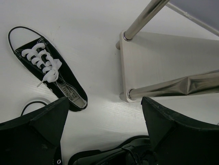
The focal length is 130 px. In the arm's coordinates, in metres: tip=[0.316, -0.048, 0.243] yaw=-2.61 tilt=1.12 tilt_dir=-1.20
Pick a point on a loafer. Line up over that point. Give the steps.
Loafer: pixel (112, 156)
Going straight down, the gripper lands at: (85, 105)
Gap right in the picture ≈ 0.064 m
Gap up in the picture ≈ -0.113 m
Picture right, in the arm's axes = (cos(yaw), sin(yaw)) = (cos(-2.61), sin(-2.61)) = (-0.862, -0.507)
Picture up, in the arm's axes = (-sin(yaw), cos(yaw)) = (0.507, -0.862)
Move = gap right × picture right + gap up × picture up = 0.064 × (-0.862, -0.507) + (-0.113) × (0.507, -0.862) = (-0.112, 0.065) m
Target = tip + move = (0.316, -0.048) + (-0.112, 0.065) = (0.204, 0.017) m
Distance to move = √((-0.112)² + 0.065²) = 0.129 m
Lined up before moving (within 0.02 m)? 0.129 ≥ 0.02, so no
